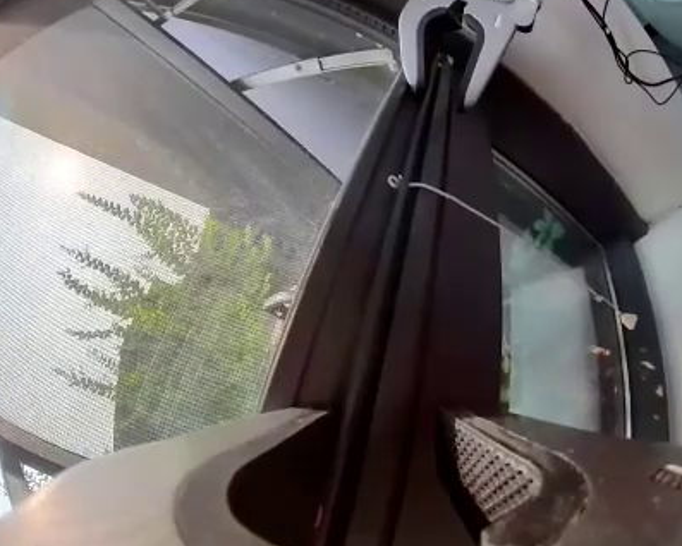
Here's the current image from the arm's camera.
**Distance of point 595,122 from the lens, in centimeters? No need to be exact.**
30 cm

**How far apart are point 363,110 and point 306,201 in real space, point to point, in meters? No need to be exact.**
0.23 m

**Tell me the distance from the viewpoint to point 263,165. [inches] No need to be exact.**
21 in

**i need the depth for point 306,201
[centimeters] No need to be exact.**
60 cm

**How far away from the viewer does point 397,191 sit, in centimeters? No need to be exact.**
13 cm

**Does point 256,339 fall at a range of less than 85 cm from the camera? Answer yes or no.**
yes

